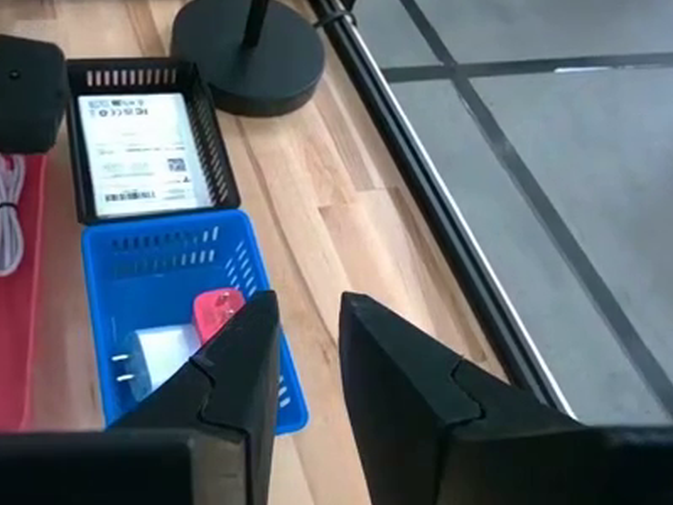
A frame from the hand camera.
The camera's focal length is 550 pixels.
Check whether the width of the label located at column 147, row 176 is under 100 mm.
yes
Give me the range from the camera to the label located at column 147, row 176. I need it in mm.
It's 403 mm away.
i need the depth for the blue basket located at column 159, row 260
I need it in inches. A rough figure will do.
It's roughly 16 in from the lens.
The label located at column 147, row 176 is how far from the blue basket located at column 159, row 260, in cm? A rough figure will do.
~6 cm
